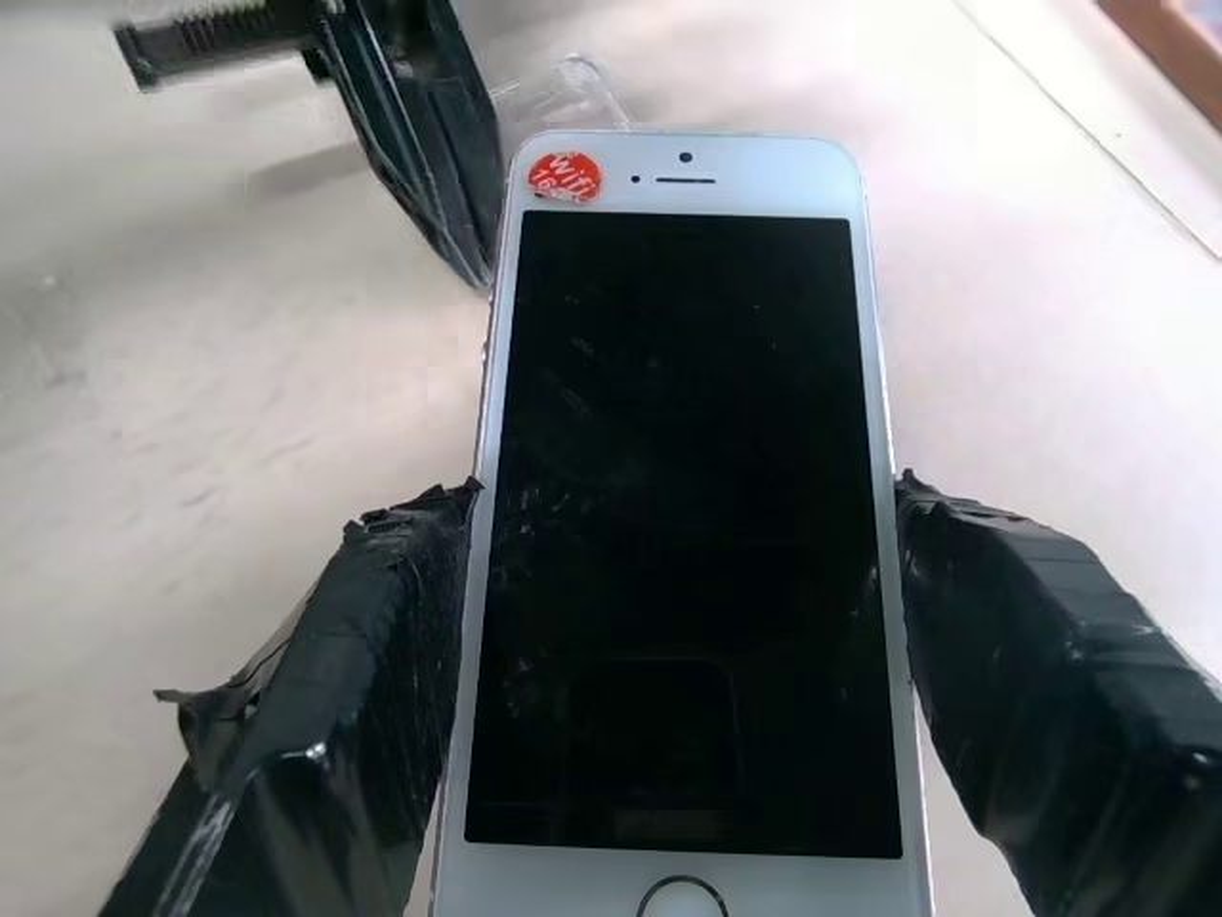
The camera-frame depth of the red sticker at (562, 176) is 4.9 inches.
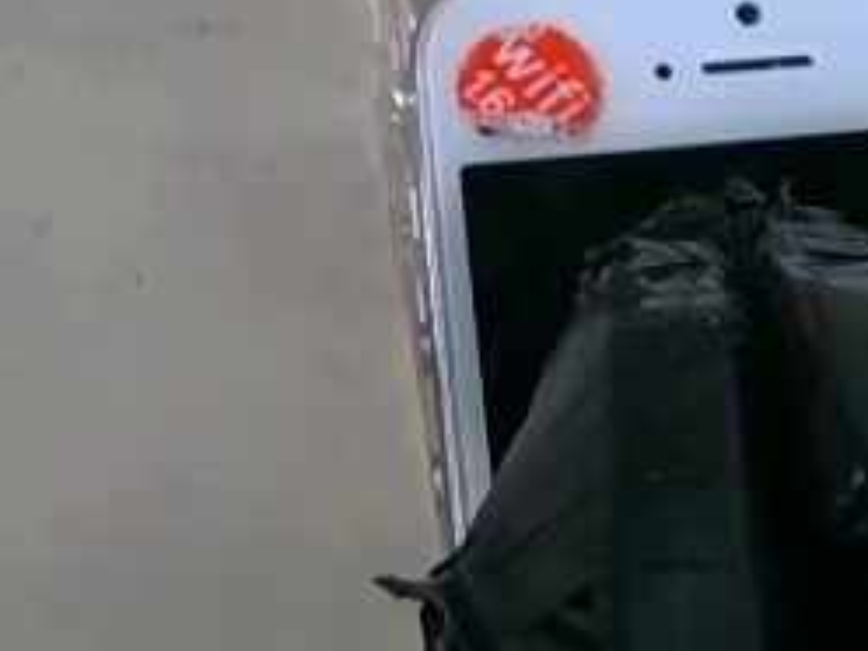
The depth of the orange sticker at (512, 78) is 4.4 inches.
